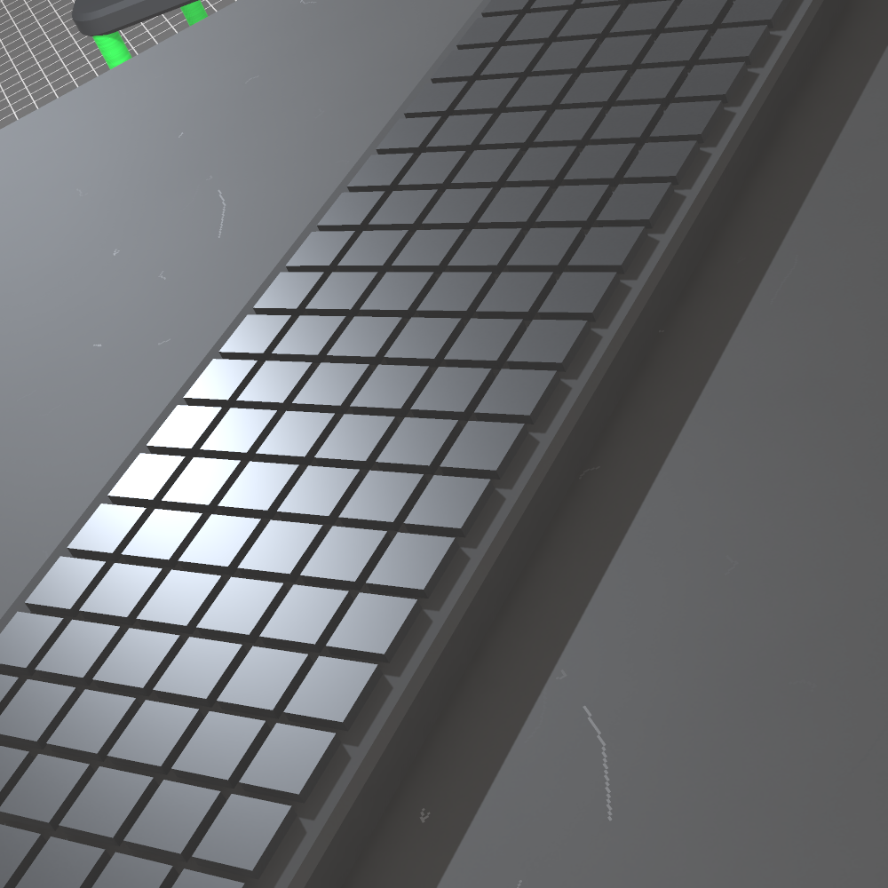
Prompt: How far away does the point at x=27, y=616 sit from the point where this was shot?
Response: 45.9 centimeters

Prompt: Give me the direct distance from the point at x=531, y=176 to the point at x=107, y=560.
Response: 16.3 centimeters

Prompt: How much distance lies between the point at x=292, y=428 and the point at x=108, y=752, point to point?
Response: 10.3 centimeters

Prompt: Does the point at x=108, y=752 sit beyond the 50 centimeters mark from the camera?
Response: no

